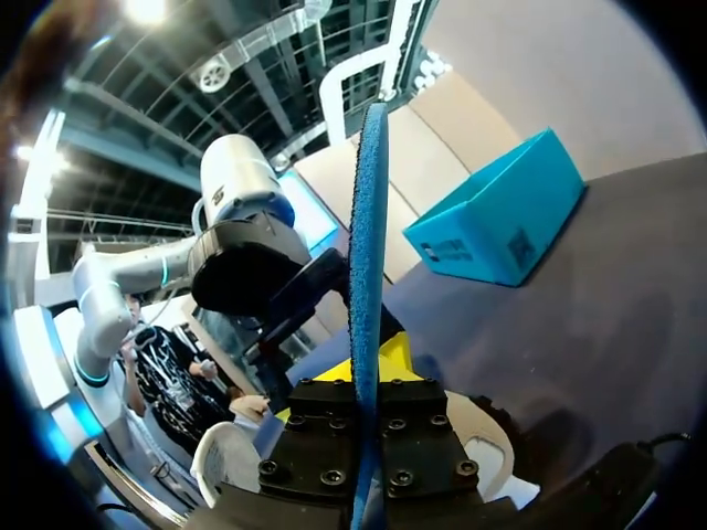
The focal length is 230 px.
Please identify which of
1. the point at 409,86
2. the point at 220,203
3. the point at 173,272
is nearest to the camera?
the point at 220,203

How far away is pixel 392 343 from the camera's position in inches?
5.47

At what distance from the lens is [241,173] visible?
0.202m

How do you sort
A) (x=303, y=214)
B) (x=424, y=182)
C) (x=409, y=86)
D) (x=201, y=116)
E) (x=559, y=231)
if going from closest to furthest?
1. (x=559, y=231)
2. (x=303, y=214)
3. (x=424, y=182)
4. (x=201, y=116)
5. (x=409, y=86)

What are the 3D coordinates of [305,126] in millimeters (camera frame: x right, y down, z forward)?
(-1597, -3624, 4840)

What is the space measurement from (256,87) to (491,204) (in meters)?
4.943

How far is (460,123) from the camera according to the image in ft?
5.768

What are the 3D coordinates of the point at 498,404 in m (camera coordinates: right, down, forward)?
(0.115, 0.119, 0.159)

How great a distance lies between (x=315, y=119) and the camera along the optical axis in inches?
188.85

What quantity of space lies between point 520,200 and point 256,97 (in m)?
5.345

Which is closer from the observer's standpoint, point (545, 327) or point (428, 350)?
point (545, 327)

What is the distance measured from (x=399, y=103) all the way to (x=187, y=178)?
18.058ft

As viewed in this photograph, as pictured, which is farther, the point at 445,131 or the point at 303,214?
the point at 445,131

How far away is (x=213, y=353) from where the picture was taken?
2.137 metres

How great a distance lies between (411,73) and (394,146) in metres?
4.316

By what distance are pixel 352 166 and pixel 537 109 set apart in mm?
1608

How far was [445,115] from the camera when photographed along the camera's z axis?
5.960 feet

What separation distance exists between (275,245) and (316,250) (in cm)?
168.3

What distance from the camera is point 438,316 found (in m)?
0.399

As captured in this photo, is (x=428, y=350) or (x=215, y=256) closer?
(x=215, y=256)

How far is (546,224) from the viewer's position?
280mm

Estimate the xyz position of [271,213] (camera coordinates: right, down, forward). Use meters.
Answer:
(-0.095, -0.056, 0.207)

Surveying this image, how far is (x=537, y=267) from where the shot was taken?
275 millimetres
